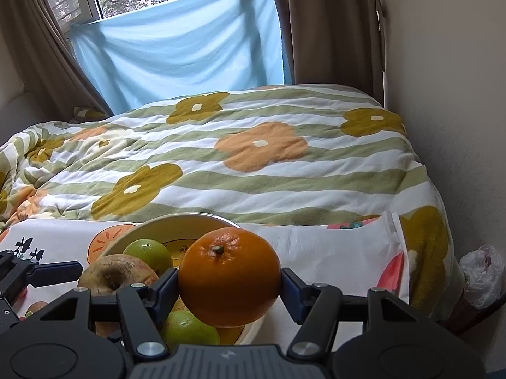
Q: the large orange located at x=230, y=271 broader than 10cm
(yes/no)
A: no
Q: I want to know how far the flowered quilt located at x=308, y=153 is from the camera. Report lengths in cm.
A: 72.0cm
